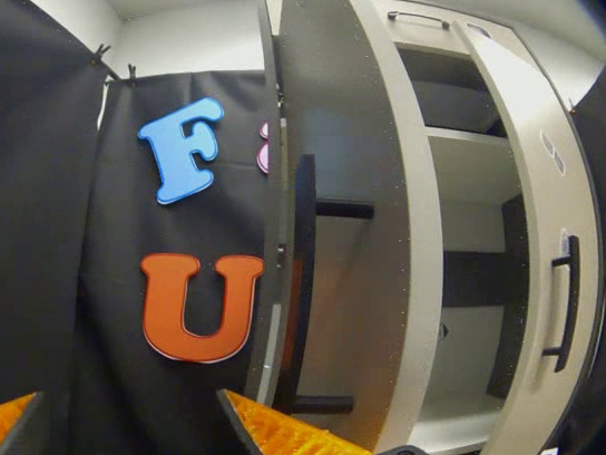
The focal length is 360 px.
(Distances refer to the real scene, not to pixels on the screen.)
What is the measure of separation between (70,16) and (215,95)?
3.309ft

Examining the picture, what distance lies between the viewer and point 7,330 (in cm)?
47.4

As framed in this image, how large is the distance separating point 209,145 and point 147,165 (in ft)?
0.611

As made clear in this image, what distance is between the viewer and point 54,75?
649 mm

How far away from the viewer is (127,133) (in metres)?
0.911

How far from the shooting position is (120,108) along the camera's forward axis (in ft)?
3.067

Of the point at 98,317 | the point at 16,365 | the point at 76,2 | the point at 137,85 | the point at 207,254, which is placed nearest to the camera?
the point at 16,365

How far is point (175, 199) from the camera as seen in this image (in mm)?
876

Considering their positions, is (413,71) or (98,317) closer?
(413,71)

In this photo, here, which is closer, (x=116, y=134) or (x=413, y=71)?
(x=413, y=71)

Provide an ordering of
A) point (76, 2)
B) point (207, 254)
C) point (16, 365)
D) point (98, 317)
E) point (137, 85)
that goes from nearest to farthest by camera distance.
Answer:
point (16, 365)
point (98, 317)
point (207, 254)
point (137, 85)
point (76, 2)

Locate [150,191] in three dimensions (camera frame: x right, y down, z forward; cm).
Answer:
(-39.6, -11.2, 87.2)

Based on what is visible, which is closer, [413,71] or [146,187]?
[413,71]

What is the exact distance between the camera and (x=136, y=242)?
80.2 cm

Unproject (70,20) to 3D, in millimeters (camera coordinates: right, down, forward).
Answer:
(-911, -1130, 1127)

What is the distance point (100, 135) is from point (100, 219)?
309 mm

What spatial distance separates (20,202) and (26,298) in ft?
0.763

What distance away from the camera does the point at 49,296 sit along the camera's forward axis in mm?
604

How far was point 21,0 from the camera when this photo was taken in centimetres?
48.1

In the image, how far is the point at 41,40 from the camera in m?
0.584

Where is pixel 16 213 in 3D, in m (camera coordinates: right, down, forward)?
(-0.550, -0.037, 0.528)

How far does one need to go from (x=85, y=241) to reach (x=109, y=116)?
46.3cm

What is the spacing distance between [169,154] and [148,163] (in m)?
0.068
